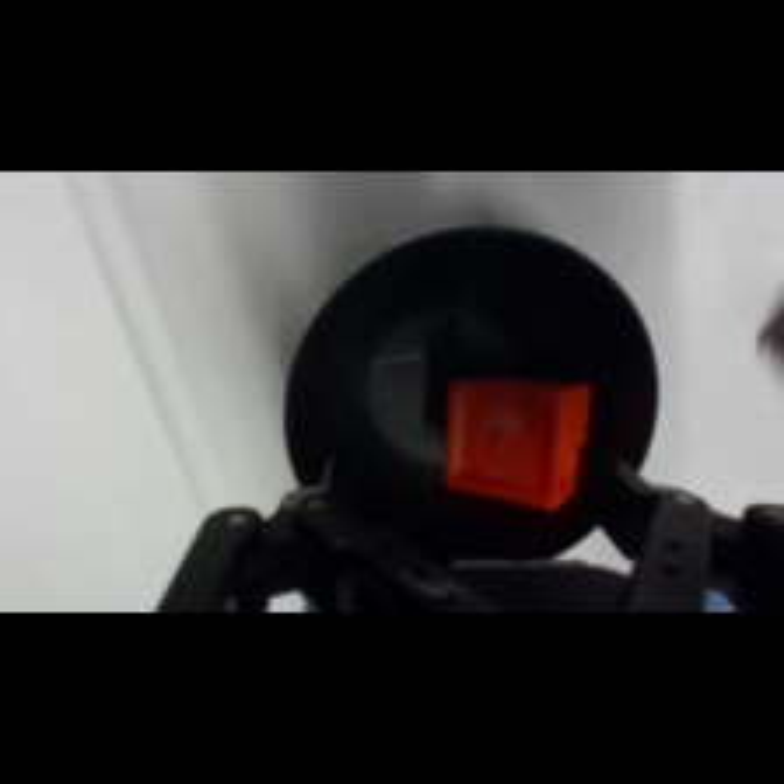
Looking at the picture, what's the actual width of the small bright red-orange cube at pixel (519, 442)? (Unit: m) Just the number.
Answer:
0.060
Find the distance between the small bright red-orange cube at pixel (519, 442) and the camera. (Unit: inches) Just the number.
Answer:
7.7
